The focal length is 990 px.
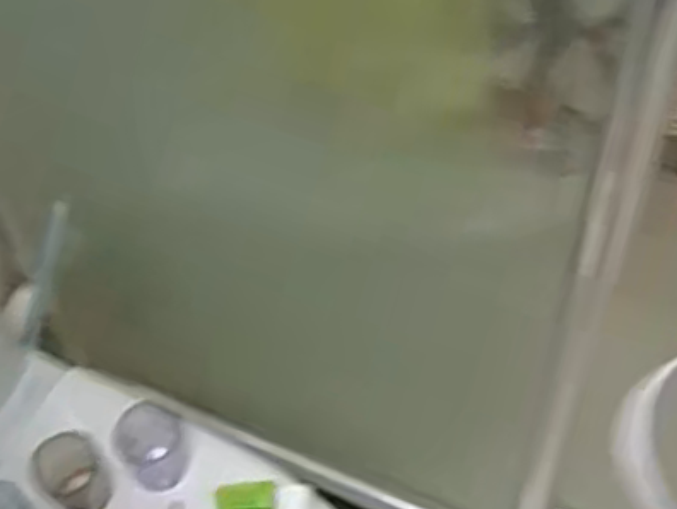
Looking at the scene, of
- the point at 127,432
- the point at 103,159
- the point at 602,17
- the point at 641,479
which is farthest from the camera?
the point at 103,159

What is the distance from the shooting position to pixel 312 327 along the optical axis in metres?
1.702

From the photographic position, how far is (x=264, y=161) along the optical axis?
1577mm

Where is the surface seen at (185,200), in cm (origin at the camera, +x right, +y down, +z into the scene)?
(-23.9, -8.4, 153.9)

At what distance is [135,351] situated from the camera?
1.594 m

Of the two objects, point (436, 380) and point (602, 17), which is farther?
point (436, 380)

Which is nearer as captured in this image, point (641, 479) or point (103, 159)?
point (641, 479)

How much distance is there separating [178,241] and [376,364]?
416 millimetres

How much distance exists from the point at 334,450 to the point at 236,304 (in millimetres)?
321

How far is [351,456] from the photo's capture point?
5.790ft

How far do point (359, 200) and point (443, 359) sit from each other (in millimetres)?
315

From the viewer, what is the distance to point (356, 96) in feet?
5.110

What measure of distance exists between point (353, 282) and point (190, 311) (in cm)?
27.8

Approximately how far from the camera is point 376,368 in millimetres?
1722

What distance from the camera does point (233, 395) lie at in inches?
66.79

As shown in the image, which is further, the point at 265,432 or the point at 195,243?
the point at 265,432

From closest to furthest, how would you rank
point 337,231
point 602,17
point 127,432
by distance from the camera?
point 602,17 → point 127,432 → point 337,231

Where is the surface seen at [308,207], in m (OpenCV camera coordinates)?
(-0.049, -0.077, 1.614)

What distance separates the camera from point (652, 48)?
1.926ft

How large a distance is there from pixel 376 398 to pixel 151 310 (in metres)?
0.425

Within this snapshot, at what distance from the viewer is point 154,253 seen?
154.9cm

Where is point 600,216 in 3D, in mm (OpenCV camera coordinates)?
(188, -28, 717)

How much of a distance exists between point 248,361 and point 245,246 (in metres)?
0.215
